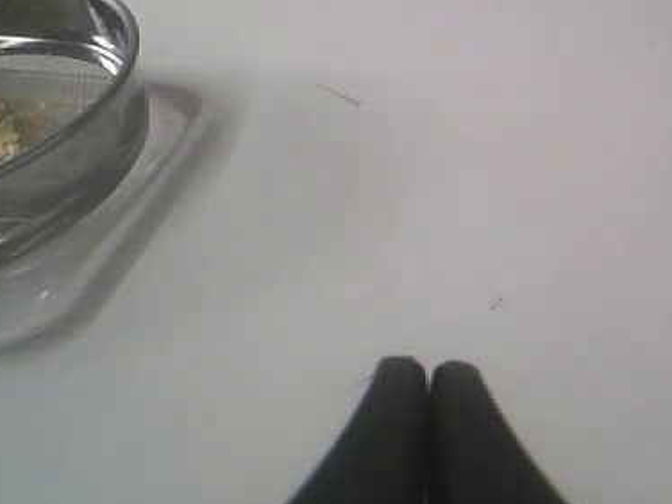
1. Under 23 inches from my fingertips to the sieve at pixel [43, 43]?
1. Yes
2. No
1
